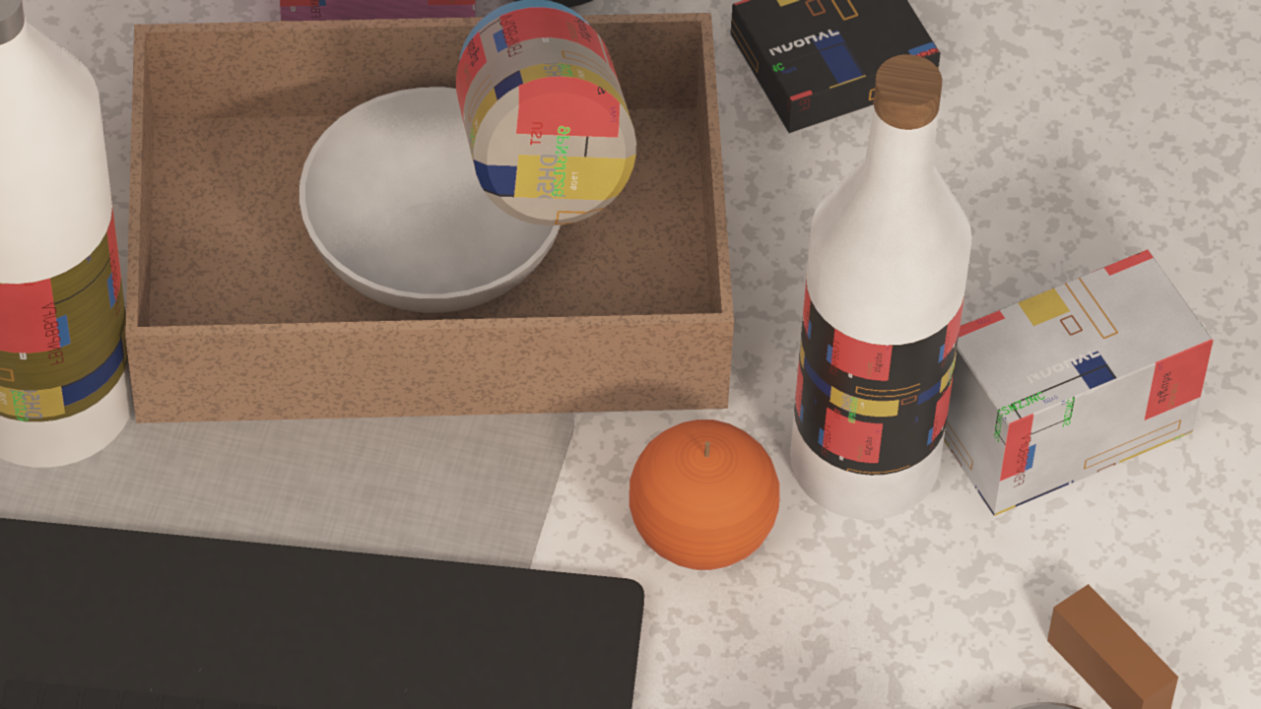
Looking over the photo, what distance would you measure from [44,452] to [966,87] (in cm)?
53.9

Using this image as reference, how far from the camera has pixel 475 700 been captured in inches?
82.44

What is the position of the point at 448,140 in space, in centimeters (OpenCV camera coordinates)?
(-9.5, -11.2, 227.8)

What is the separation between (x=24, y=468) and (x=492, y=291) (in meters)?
0.251

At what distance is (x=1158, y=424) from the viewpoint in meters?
2.187

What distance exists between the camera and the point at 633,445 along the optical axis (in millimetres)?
2199

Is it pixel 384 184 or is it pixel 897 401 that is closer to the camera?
pixel 897 401

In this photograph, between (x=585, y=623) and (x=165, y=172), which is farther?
(x=165, y=172)

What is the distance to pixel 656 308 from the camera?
88.35 inches

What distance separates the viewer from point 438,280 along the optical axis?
88.45 inches

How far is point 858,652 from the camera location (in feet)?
6.990

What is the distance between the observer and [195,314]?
2235mm

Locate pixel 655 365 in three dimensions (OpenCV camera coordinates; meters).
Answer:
(0.013, 0.006, 2.178)

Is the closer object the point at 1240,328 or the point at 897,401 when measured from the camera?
the point at 897,401

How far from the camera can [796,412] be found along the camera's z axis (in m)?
2.154

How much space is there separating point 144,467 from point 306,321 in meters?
0.119

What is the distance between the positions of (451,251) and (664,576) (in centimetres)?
22.3

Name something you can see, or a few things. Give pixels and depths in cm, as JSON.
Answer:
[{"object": "bottle", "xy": [882, 312], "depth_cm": 203.4}, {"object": "box", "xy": [1075, 381], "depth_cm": 212.9}]
